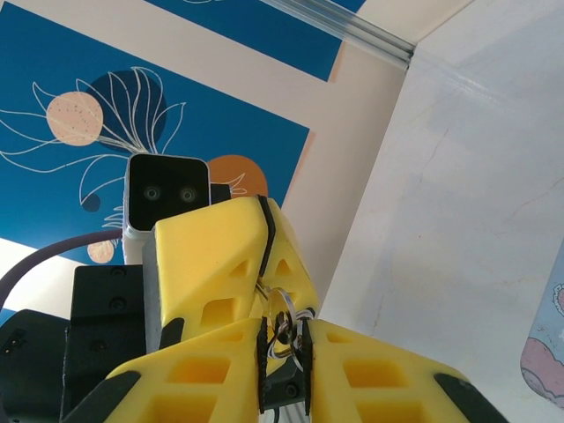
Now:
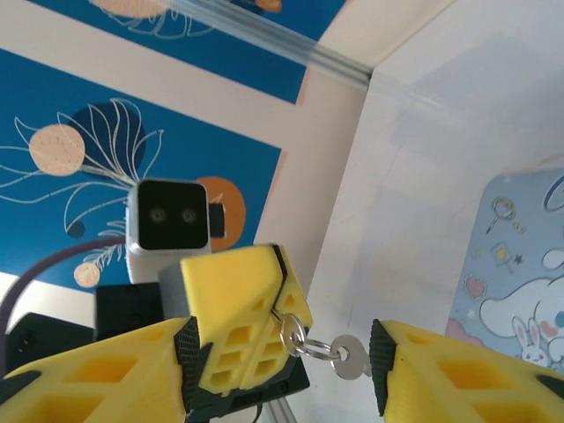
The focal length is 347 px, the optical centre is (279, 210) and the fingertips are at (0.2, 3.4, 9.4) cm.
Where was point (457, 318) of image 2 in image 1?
[542, 339]
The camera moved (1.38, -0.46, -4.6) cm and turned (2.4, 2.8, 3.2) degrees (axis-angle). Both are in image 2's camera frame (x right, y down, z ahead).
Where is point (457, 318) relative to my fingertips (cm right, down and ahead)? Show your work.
Same point in image 1: (542, 339)
Lens distortion: small
Corrected for the turn = (542, 339) rotated by (-2.4, -2.8, -3.2) degrees = (527, 337)
Shift in x = 527 - 457 = 70 px
Pixels from centre = 527 - 279 = 248 px
Depth = (focal length · move right - pixels from centre · move ahead) / shift = (347 · 1.38 - 248 · (-4.6)) / 70 = (478.86 - (-1140.8)) / 70 = 1619.66 / 70 = 23.1 cm
Right of the camera ≈ 12.0 cm
Down from the camera ≈ 7.3 cm
From the fingertips = (right, down, depth) - fingertips = (12.0, 7.3, 23.1) - (0.2, 3.4, 9.4) = (11.8, 3.9, 13.7) cm
Would closing now pinch that exact spot? no
